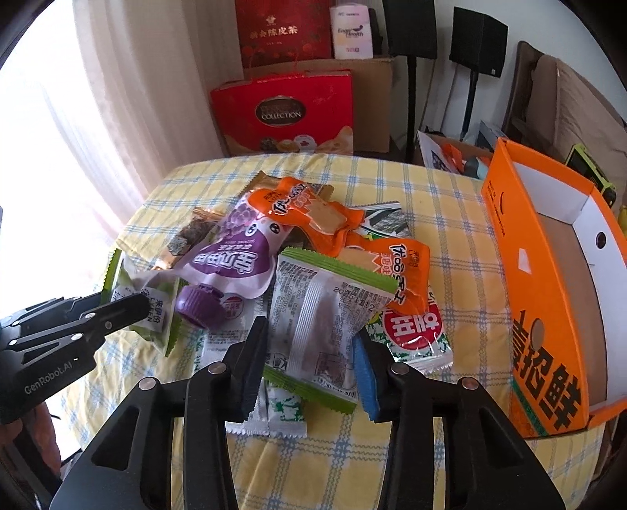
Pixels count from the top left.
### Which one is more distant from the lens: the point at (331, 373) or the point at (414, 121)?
point at (414, 121)

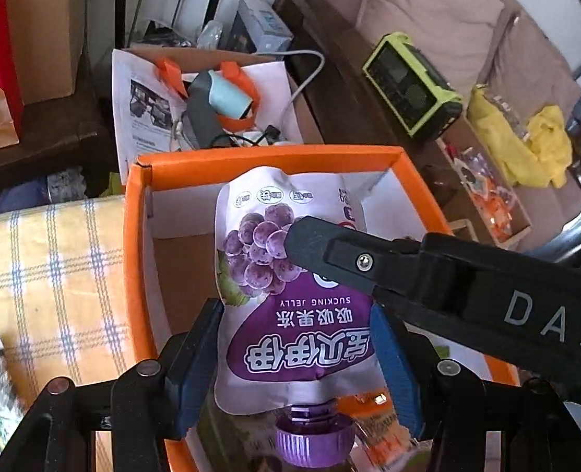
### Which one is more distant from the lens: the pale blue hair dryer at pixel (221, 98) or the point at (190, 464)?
pale blue hair dryer at pixel (221, 98)

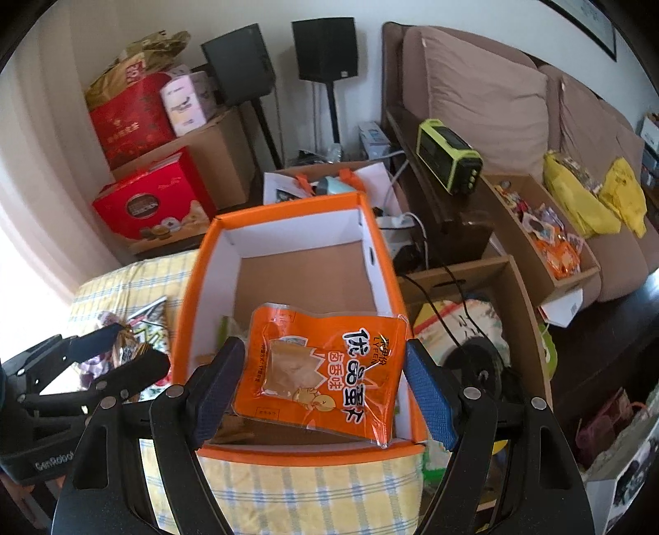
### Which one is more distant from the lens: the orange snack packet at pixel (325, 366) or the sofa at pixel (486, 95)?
sofa

